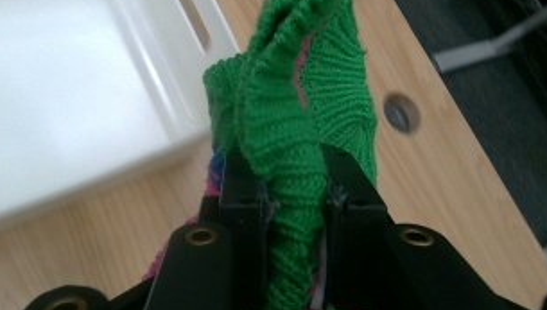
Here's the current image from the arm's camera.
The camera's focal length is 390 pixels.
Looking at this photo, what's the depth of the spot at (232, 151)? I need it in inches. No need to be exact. 4 inches.
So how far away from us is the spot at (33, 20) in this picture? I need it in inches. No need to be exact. 12 inches.
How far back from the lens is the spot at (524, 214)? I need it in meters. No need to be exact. 1.37 meters.
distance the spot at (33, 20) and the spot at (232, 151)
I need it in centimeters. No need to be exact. 28 centimeters.
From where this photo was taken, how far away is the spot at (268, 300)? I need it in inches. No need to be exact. 3 inches.
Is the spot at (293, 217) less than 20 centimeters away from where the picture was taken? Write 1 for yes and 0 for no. 1
